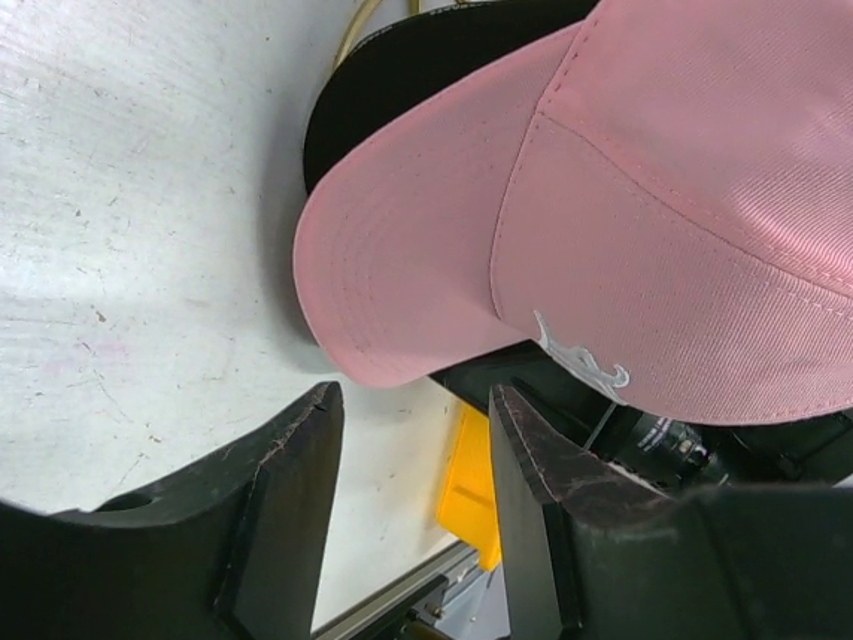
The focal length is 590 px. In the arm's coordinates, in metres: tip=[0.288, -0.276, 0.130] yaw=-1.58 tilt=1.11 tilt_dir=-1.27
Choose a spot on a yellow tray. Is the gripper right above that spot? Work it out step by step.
Yellow tray: at (469, 506)
Spot straight below the gripper: (127, 293)
Offset right in the image ≈ 0.206 m
Offset up in the image ≈ -0.314 m
Image right, in the arm's axes = (cos(yaw), sin(yaw)) = (cos(-1.58), sin(-1.58)) = (-0.009, -1.000)
Image up, in the arm's axes = (-sin(yaw), cos(yaw)) = (1.000, -0.009)
Move = offset right × image right + offset up × image up = 0.206 × (-0.009, -1.000) + (-0.314) × (1.000, -0.009) = (-0.316, -0.203) m
Goal = tip + move = (0.288, -0.276) + (-0.316, -0.203) = (-0.028, -0.479) m
Length of the move = √((-0.316)² + (-0.203)²) = 0.376 m
Lined up (within 0.02 m)? 0.376 ≥ 0.02, so no
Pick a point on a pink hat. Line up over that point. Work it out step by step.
Pink hat: at (674, 193)
Spot straight below the gripper: (127, 293)
Offset right in the image ≈ 0.049 m
Offset up in the image ≈ 0.046 m
Image right, in the arm's axes = (cos(yaw), sin(yaw)) = (cos(-1.58), sin(-1.58)) = (-0.009, -1.000)
Image up, in the arm's axes = (-sin(yaw), cos(yaw)) = (1.000, -0.009)
Move = offset right × image right + offset up × image up = 0.049 × (-0.009, -1.000) + 0.046 × (1.000, -0.009) = (0.046, -0.049) m
Goal = tip + move = (0.288, -0.276) + (0.046, -0.049) = (0.334, -0.325) m
Length of the move = √(0.046² + (-0.049)²) = 0.067 m
Lined up before moving (within 0.02 m)? 0.067 ≥ 0.02, so no
